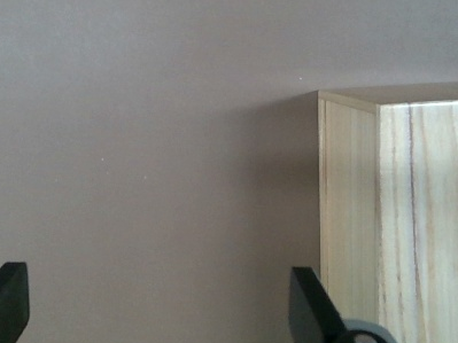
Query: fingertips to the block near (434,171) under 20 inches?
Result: Yes.
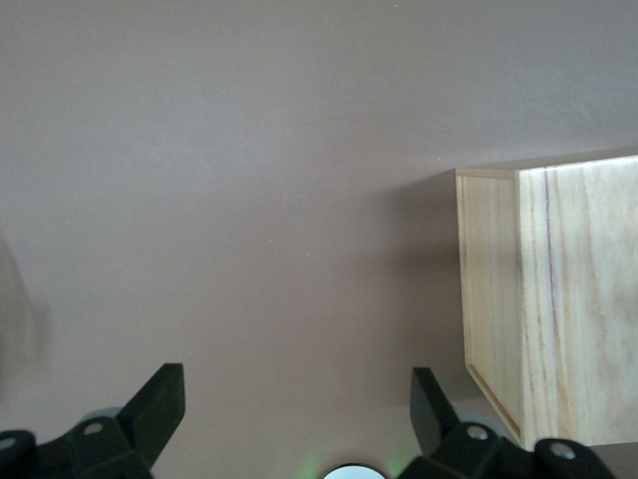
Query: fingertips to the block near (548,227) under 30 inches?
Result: Yes.
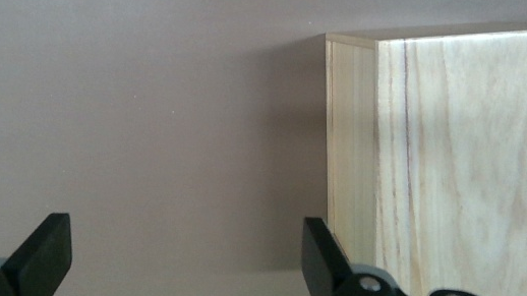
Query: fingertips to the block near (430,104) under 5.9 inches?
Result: No.
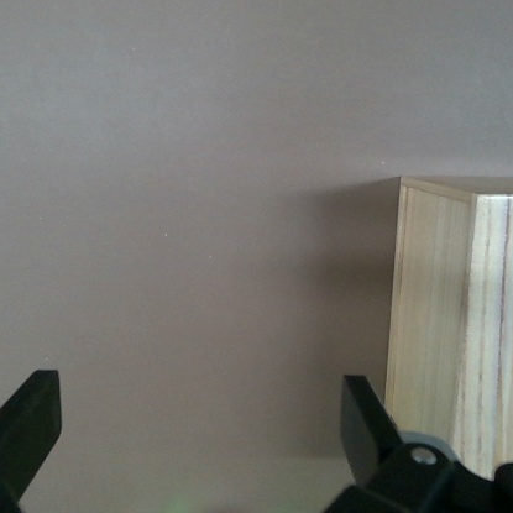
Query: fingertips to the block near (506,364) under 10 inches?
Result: No.
